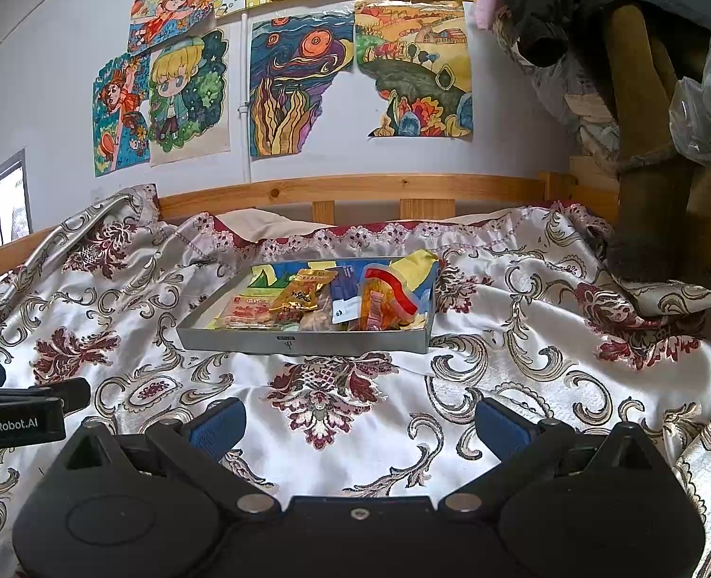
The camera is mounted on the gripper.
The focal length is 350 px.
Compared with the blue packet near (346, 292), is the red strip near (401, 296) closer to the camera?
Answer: yes
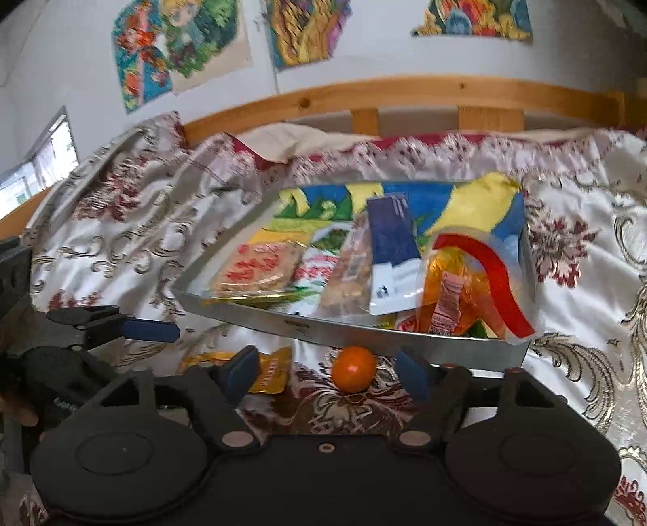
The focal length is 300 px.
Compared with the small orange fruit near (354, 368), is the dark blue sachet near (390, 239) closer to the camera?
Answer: no
